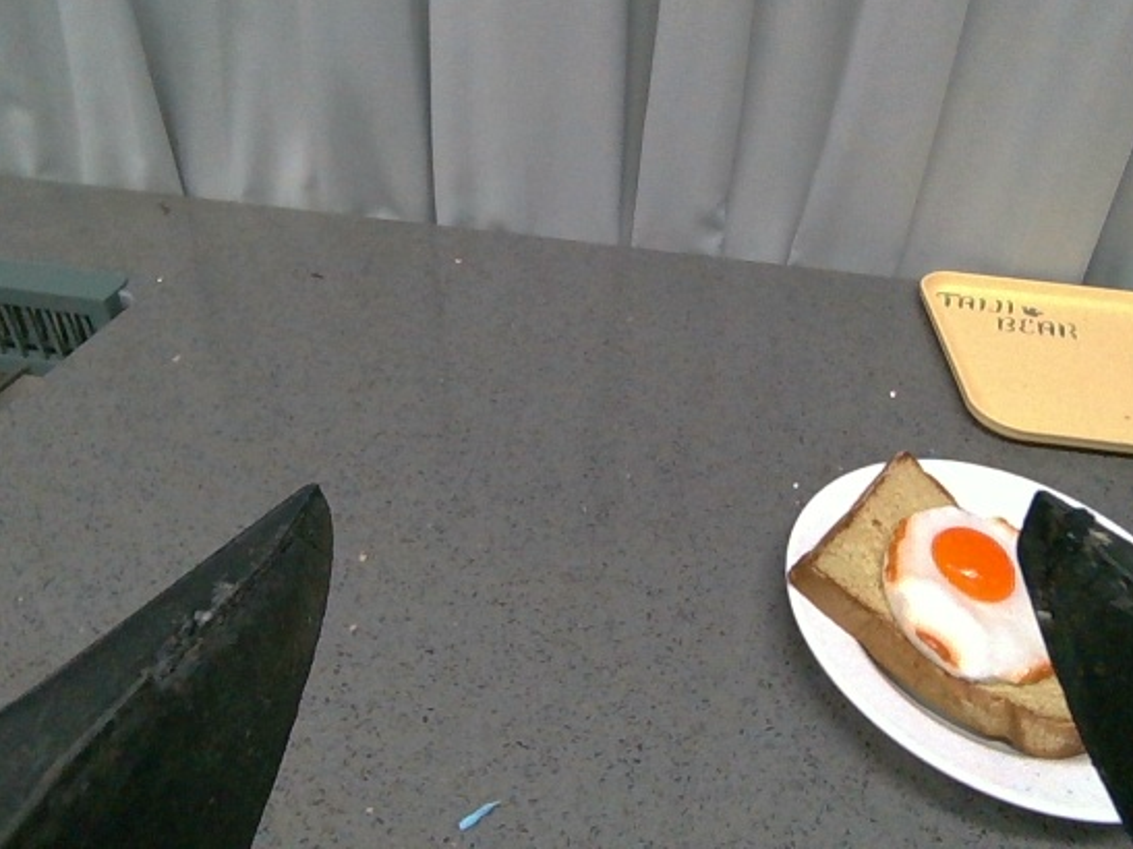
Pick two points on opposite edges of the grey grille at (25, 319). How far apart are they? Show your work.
Actual span ~ 8.3 cm
Edge pixels: (21, 366), (31, 263)
Span in pixels = sqrt((31 - 21)**2 + (366 - 263)**2) = 103 px
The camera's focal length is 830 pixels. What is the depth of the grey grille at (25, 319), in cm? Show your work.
Distance from the camera = focal length * actual span / span in pixels = 830 * 8.3 / 103 = 66.9 cm
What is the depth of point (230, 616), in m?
0.075
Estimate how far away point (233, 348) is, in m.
0.591
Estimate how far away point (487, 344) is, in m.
0.614
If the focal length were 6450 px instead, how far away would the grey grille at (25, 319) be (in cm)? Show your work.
Distance from the camera = focal length * actual span / span in pixels = 6450 * 8.3 / 103 = 519.8 cm
